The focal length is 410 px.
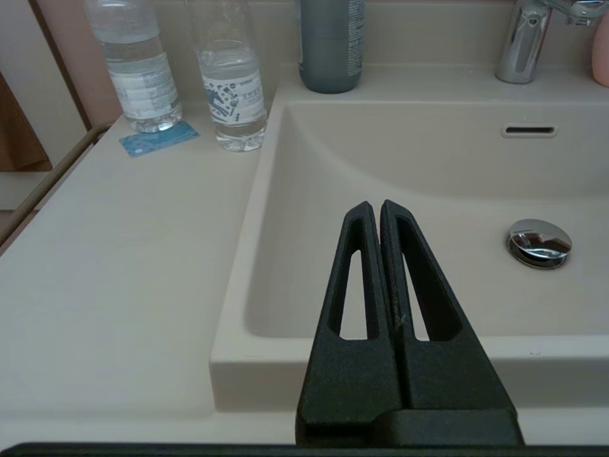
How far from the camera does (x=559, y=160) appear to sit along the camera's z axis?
1.533 ft

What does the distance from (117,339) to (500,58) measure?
0.504 m

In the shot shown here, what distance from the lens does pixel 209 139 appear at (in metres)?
0.503

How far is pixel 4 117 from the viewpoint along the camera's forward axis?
601mm

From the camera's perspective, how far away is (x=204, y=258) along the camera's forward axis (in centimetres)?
35.9

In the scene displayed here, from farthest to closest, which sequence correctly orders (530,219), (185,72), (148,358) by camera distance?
(185,72), (530,219), (148,358)

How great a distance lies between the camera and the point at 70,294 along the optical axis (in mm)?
337

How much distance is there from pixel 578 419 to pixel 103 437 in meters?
0.290

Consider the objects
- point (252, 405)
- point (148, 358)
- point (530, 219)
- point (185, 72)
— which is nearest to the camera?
point (252, 405)

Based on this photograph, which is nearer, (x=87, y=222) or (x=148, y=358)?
(x=148, y=358)

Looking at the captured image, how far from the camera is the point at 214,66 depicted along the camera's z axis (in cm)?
42.6

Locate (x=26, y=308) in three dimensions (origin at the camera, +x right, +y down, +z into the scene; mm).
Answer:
(-210, 61, 329)

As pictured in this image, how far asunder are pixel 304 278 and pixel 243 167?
0.166m

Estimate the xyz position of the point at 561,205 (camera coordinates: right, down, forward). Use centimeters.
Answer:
(31.6, -2.9, 47.7)

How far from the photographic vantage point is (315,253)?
1.259ft

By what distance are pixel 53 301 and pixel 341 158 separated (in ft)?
1.035

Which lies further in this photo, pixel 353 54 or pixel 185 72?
pixel 185 72

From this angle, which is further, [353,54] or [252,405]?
[353,54]

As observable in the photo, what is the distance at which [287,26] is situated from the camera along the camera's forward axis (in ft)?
1.675

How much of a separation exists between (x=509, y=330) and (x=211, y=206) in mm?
304

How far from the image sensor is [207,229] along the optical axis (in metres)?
0.386

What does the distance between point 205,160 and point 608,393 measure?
1.370 ft

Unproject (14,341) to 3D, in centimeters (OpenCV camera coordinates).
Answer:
(-20.6, 8.1, 30.9)
